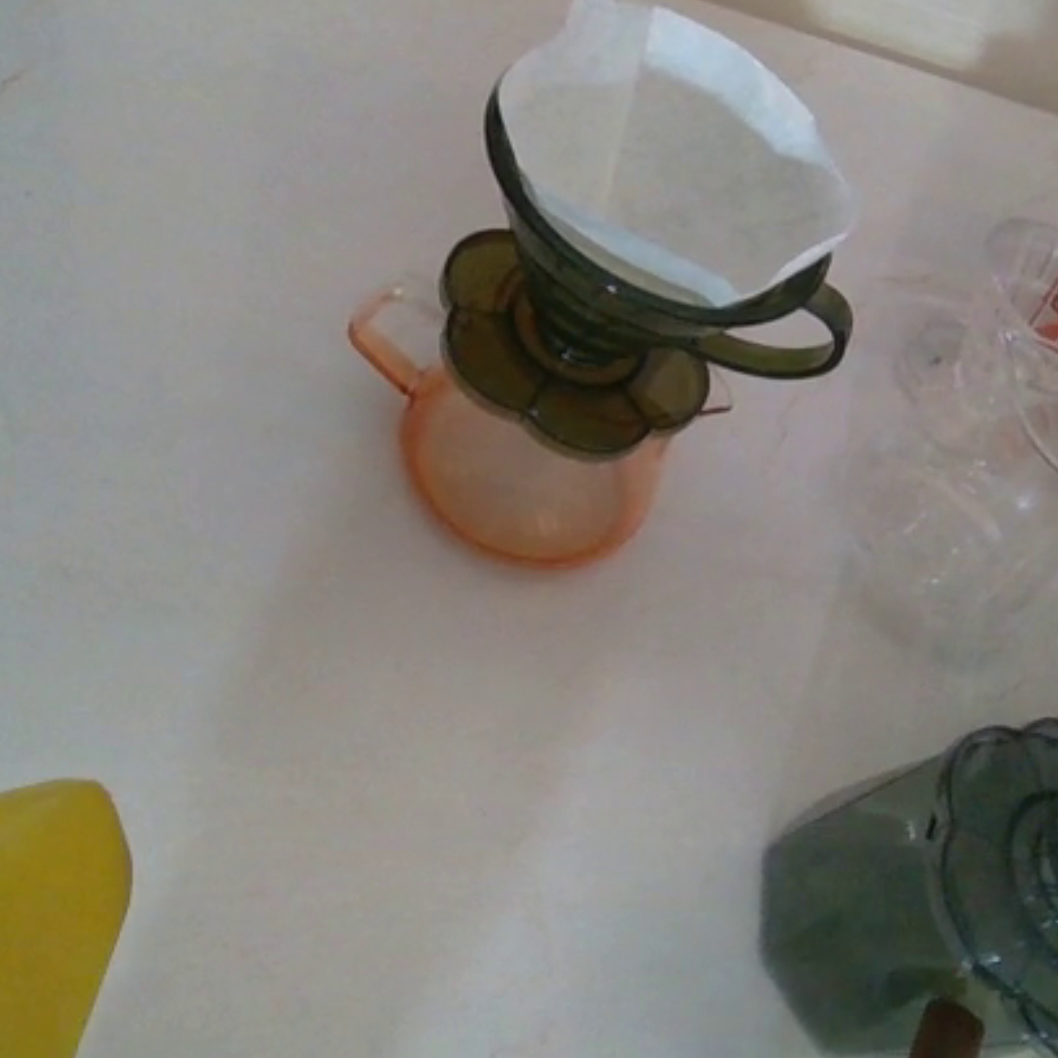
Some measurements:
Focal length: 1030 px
(1) the white paper coffee filter at (666, 154), width
(in centimeters) Number only.
Solution: 9.5
(2) What distance separates the white paper coffee filter at (666, 154) from the camera in centimeters? Number only.
Solution: 29.9
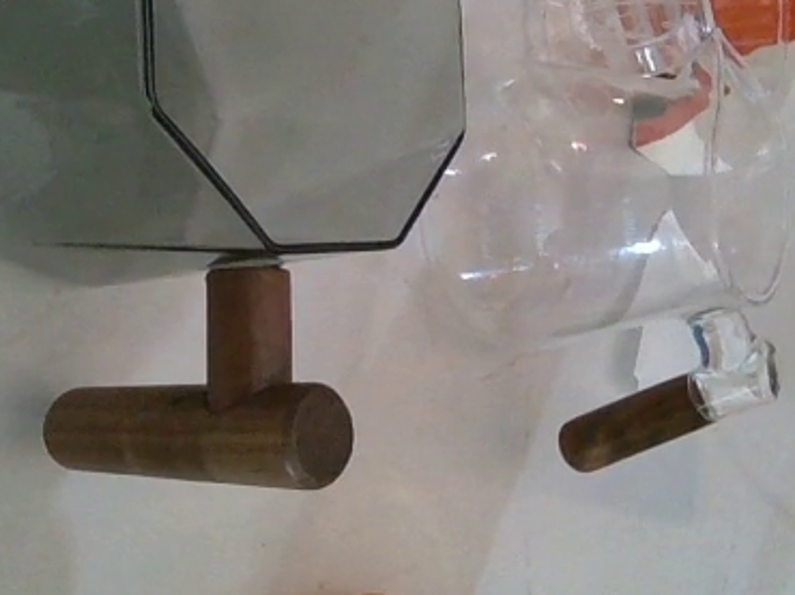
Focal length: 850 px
(3) the wooden handle at (658, 413), width
(in centimeters) Number only.
Solution: 2.1
(4) What distance separates the wooden handle at (658, 413) from the camera in centimeters? Number only.
Solution: 31.1
